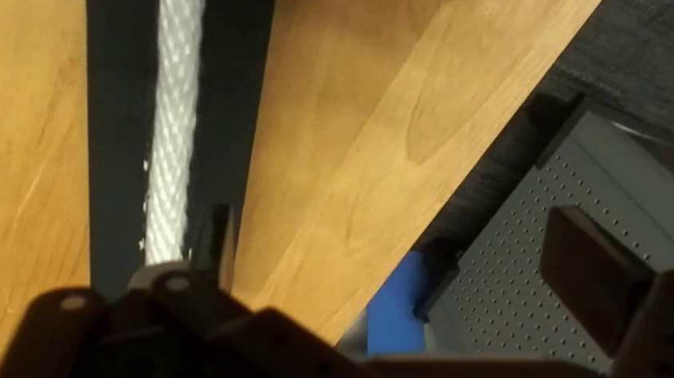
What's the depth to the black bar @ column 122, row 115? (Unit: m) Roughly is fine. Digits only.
0.22

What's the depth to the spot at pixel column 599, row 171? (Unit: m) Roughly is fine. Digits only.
0.95

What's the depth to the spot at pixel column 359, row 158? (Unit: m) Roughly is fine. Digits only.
0.32

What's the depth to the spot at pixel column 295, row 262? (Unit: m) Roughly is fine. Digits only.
0.36

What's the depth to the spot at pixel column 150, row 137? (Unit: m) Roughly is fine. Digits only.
0.23

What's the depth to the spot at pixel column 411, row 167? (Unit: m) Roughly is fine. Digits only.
0.33

